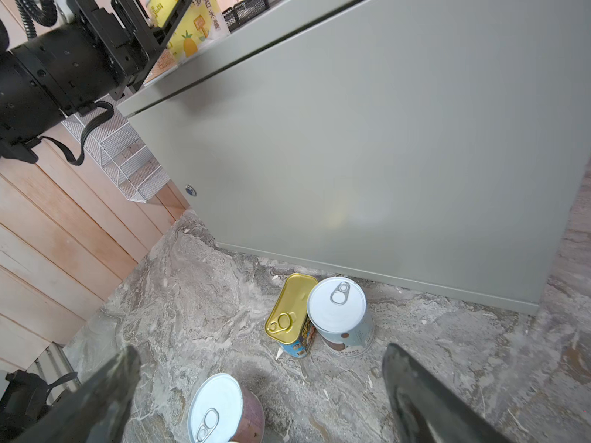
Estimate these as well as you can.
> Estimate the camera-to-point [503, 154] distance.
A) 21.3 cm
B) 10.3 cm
A)
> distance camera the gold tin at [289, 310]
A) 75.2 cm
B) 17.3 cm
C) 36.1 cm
C)
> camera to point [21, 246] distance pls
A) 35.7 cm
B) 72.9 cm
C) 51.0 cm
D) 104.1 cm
C)
